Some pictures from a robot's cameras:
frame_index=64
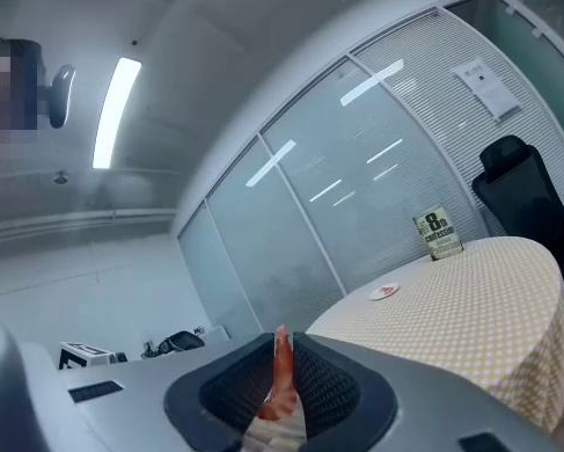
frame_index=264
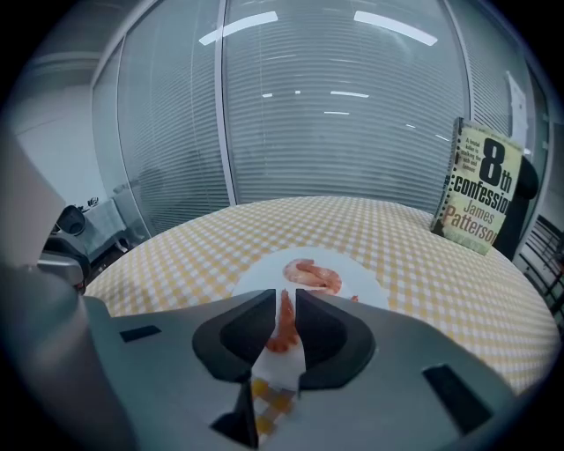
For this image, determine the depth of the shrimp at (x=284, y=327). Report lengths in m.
0.11 m
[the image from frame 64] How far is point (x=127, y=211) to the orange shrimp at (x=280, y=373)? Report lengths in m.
2.93 m
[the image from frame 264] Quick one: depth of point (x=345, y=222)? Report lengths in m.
0.26 m
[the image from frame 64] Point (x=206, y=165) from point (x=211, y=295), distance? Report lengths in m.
1.78 m
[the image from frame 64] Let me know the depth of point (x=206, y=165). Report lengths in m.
2.16 m
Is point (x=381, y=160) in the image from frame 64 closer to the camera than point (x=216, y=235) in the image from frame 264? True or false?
false
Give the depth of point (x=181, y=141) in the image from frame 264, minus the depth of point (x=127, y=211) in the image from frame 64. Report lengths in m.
-1.53 m
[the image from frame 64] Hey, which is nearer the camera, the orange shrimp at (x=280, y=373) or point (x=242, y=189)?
the orange shrimp at (x=280, y=373)
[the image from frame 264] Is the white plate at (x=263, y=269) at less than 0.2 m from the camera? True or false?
true
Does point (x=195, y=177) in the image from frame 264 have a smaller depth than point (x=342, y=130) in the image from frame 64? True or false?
true
